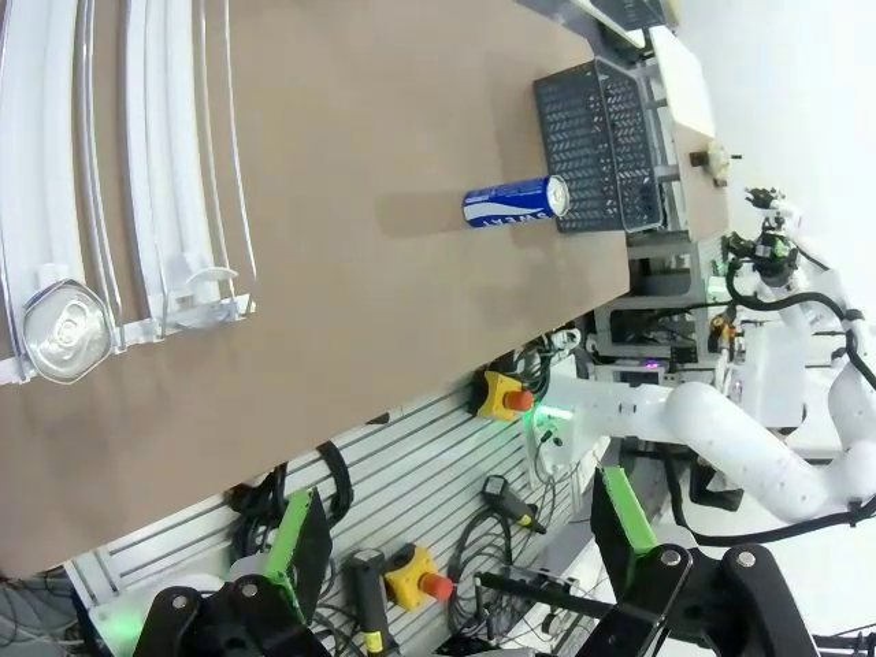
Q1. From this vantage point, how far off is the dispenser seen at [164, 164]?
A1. Roughly 34.7 centimetres.

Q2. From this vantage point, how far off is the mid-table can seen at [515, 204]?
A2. Roughly 58.7 centimetres.

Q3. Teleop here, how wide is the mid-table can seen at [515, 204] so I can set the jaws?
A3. Approximately 5.0 centimetres.

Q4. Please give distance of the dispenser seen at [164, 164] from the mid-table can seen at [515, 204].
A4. About 40.0 centimetres apart.

